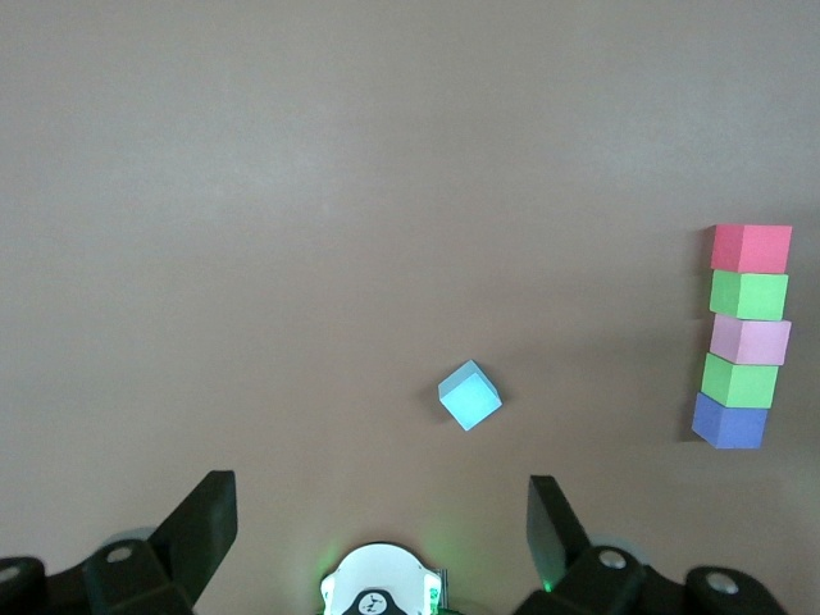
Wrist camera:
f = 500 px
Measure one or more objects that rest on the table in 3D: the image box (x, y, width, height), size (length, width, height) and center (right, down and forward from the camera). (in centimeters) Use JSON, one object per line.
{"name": "light blue cube", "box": [438, 360, 64, 70], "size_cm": [6.6, 6.4, 6.4], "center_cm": [8.1, 11.5, 68.2]}

